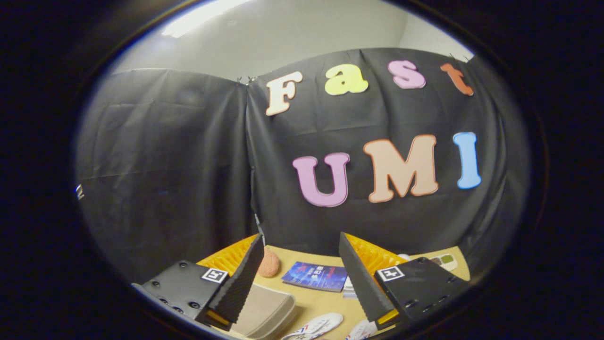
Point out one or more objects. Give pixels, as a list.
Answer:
- tabletop (325, 302)

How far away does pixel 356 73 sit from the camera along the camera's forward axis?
0.642 metres

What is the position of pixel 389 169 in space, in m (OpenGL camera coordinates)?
(0.373, 0.034, -0.626)

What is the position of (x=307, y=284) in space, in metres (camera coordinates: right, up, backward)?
(0.008, -0.491, -0.473)

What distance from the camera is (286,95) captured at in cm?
87.0

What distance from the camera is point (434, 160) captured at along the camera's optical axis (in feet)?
1.694

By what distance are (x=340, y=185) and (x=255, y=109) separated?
82.3cm

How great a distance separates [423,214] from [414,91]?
0.695 m

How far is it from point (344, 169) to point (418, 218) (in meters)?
0.472

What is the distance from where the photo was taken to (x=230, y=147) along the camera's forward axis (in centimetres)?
91.1

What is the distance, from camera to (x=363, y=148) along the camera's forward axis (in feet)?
2.227

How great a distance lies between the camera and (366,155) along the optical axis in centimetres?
67.6

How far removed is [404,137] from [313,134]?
1.530 feet

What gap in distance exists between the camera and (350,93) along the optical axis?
2.241 ft

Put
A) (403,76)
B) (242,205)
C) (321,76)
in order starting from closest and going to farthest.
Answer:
(403,76) < (321,76) < (242,205)

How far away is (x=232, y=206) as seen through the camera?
2.829ft

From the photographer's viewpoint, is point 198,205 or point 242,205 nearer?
point 198,205

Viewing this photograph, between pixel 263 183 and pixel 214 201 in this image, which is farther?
pixel 263 183
